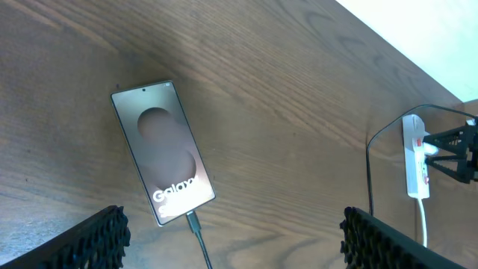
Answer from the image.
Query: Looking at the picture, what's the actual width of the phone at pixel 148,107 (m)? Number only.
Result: 0.074
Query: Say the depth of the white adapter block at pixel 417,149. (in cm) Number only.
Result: 58.0
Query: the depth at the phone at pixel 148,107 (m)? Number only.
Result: 0.288
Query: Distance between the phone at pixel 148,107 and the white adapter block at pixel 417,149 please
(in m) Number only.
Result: 0.613
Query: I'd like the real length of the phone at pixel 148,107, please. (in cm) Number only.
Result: 15.9
